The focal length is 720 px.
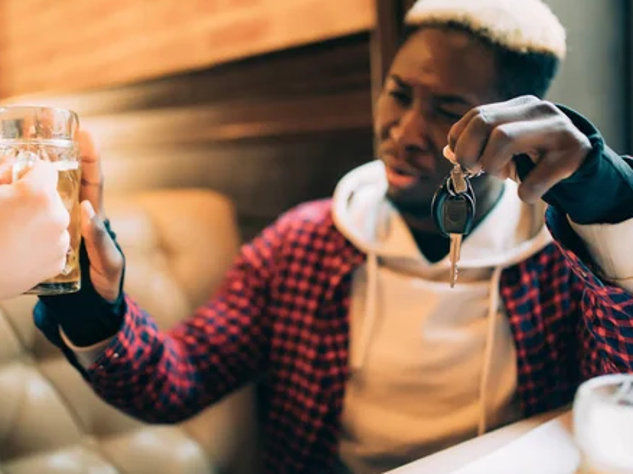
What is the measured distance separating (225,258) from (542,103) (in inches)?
34.7

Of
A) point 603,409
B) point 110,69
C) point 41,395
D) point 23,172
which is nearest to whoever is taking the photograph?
point 603,409

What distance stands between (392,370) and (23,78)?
2298 mm

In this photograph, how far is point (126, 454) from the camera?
4.17ft

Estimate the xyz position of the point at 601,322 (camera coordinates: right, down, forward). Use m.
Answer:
(0.35, 0.11, 0.91)

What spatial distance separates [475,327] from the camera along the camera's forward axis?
113 centimetres

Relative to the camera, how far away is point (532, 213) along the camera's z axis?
1.14 metres

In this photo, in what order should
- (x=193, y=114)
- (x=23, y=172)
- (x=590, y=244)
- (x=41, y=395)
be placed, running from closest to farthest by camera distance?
(x=23, y=172)
(x=590, y=244)
(x=41, y=395)
(x=193, y=114)

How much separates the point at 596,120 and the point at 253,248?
28.8 inches

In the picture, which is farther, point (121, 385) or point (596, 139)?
point (121, 385)

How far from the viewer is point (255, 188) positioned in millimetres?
1750

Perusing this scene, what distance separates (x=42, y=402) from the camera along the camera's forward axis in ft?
3.94

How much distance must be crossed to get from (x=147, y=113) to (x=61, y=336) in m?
1.20

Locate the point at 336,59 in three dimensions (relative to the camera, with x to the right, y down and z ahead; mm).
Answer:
(43, -380, 1531)

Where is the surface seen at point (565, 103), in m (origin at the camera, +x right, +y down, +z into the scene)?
(0.47, -0.25, 1.39)

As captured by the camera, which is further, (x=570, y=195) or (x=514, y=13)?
(x=514, y=13)

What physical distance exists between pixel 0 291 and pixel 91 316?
1.18 feet

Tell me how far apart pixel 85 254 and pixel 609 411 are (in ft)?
2.20

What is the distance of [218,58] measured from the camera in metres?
1.91

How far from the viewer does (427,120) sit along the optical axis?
3.45 ft

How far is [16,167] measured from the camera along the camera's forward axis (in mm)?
704

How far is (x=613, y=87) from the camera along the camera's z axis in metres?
1.49

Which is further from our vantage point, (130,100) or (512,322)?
(130,100)
